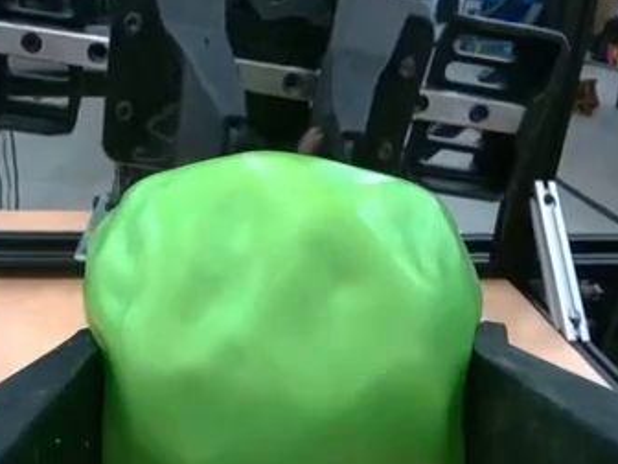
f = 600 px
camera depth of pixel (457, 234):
10.5 cm.
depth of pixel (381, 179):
10.0 cm.
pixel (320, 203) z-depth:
9.1 cm.
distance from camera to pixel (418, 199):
10.1 cm.
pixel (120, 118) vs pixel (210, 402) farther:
Pixel (120, 118).
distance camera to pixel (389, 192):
9.8 cm.
